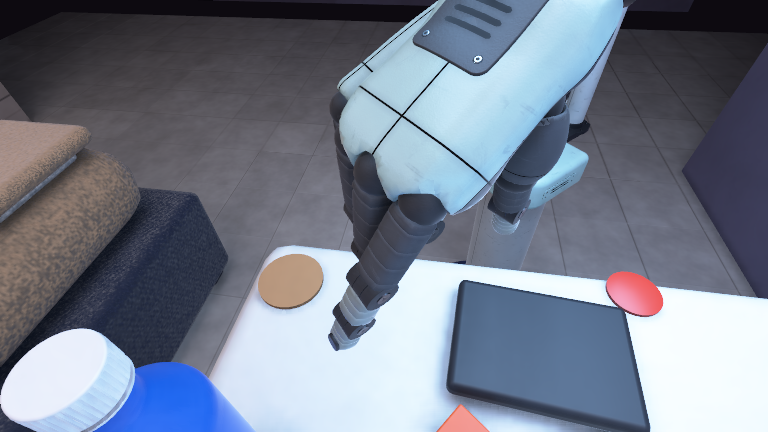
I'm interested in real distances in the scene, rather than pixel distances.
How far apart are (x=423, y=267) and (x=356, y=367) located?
0.495 feet

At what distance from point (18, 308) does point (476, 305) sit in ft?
3.473

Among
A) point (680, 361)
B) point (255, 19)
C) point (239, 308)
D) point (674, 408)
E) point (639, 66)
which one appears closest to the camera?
point (674, 408)

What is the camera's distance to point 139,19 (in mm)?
4015

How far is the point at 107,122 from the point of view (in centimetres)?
257.4

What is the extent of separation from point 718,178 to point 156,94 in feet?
11.496

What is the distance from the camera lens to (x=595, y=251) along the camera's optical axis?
169.2 centimetres

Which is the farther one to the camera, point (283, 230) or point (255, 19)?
point (255, 19)

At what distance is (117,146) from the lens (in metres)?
2.370

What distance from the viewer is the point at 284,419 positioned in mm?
363

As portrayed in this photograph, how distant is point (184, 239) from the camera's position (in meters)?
1.318

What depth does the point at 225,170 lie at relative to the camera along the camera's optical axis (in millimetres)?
2171

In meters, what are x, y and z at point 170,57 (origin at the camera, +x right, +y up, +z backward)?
(-1.853, 1.376, -3.303)

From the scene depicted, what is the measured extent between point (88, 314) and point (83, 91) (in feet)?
8.828

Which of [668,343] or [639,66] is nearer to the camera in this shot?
[668,343]

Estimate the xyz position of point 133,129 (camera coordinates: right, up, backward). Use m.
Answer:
(-1.648, 0.569, -2.503)

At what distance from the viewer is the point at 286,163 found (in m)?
2.202

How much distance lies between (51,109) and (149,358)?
8.316 ft

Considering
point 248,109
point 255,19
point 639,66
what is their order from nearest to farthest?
point 248,109 → point 639,66 → point 255,19

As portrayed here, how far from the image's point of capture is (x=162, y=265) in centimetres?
122.3

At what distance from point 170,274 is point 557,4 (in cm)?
140.3

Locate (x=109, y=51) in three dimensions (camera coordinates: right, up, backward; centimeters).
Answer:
(-247.6, 148.4, -343.2)

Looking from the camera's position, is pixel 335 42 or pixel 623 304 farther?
pixel 335 42
